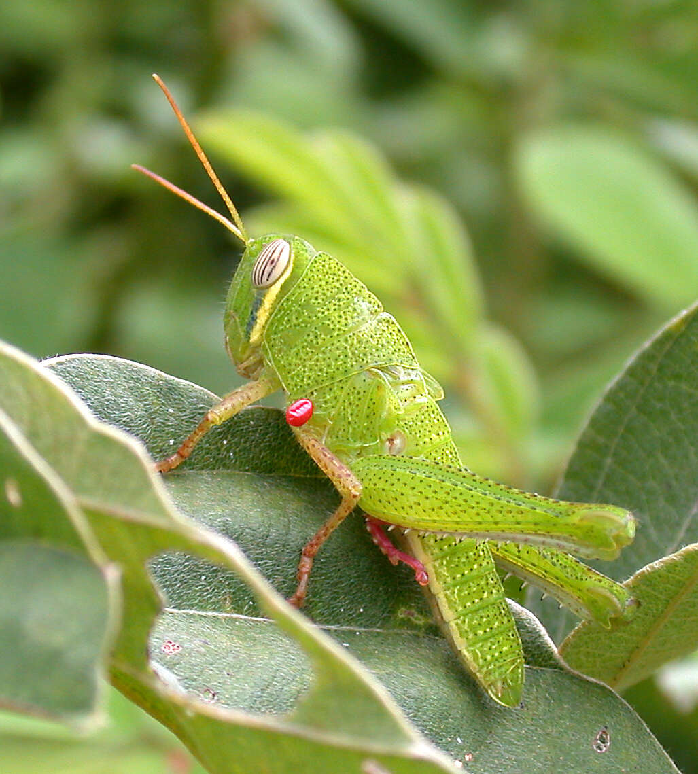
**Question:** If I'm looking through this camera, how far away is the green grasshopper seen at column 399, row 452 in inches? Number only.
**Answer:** 3.3

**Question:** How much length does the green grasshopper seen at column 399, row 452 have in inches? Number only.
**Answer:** 1.6

